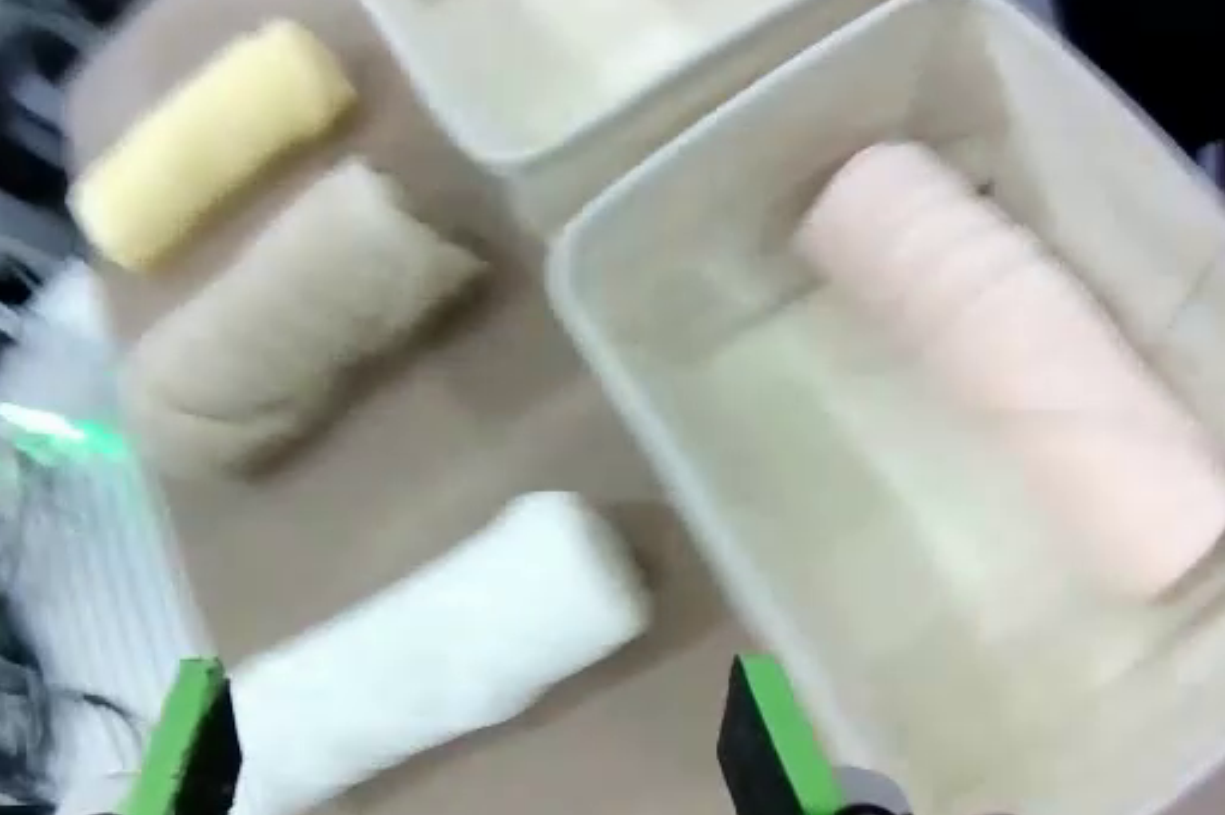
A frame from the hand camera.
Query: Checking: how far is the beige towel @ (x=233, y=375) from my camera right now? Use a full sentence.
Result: The depth of the beige towel @ (x=233, y=375) is 45.7cm.
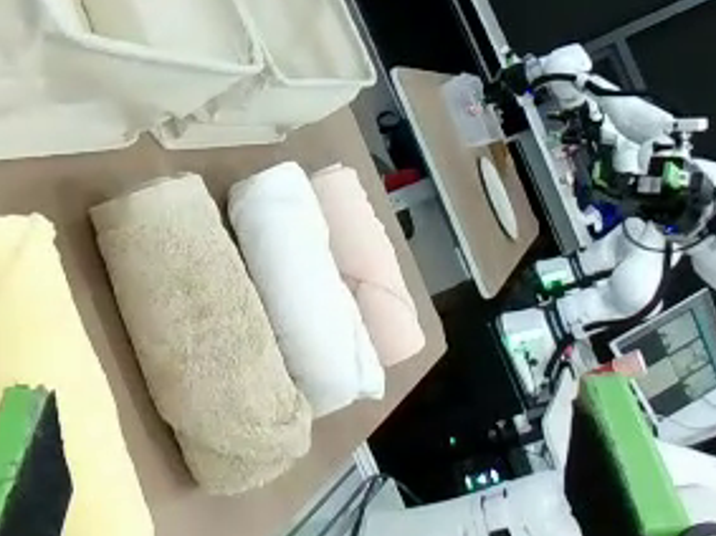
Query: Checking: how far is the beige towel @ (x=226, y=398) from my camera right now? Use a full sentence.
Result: The depth of the beige towel @ (x=226, y=398) is 55.8cm.
